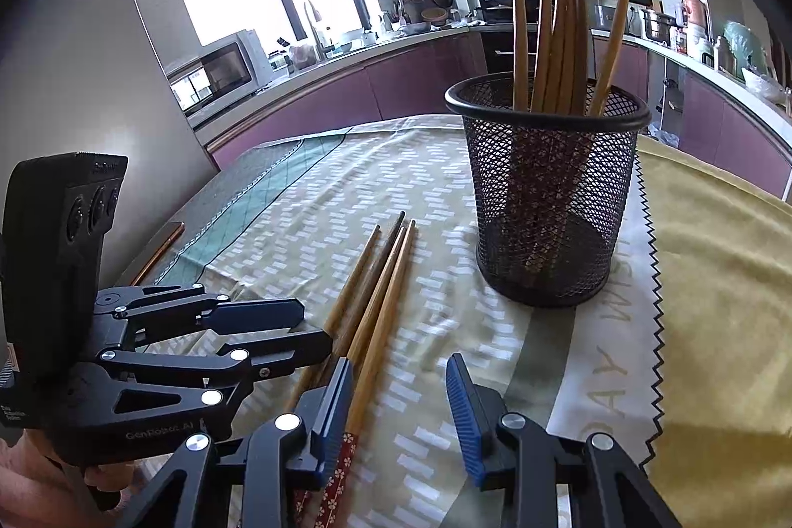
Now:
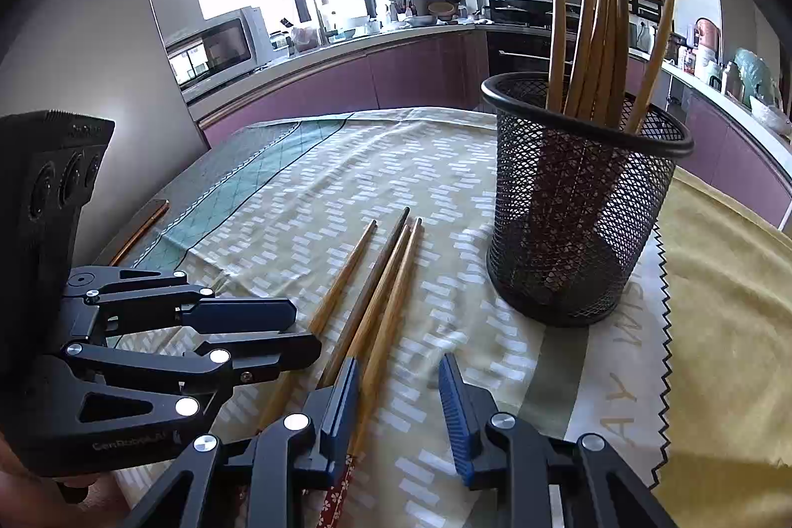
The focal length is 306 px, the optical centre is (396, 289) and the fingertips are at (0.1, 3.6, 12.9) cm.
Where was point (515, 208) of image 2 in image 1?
[494, 202]
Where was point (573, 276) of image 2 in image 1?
[553, 259]
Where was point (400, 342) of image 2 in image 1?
[397, 332]
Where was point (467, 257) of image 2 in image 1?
[458, 252]
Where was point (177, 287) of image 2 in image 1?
[196, 297]
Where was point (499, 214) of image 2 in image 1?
[480, 209]
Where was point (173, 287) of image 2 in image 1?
[192, 297]
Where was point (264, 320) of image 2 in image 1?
[275, 318]
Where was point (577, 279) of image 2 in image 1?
[559, 262]
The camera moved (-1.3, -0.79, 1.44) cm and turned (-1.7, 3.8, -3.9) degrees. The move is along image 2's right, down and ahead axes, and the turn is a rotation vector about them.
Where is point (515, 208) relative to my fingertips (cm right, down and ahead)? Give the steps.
Match in image 1: (494, 202)
Lens distortion: too large to triangulate
Depth by eye ~ 11.2 cm
Right of the camera ~ 4.8 cm
Down from the camera ~ -3.2 cm
Offset = (right, down, depth) - fingertips = (4.8, -3.2, 11.2) - (0.1, 3.6, 12.9) = (4.7, -6.8, -1.7) cm
If I closed now, would that point be between the fingertips? no
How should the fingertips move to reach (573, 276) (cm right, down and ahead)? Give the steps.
Match in image 1: (553, 259)
Lens distortion: too large to triangulate
Depth by eye ~ 11.1 cm
Right of the camera ~ 7.3 cm
Down from the camera ~ -0.6 cm
Offset = (right, down, depth) - fingertips = (7.3, -0.6, 11.1) - (0.1, 3.6, 12.9) = (7.2, -4.2, -1.8) cm
If I closed now, would that point be between the fingertips? no
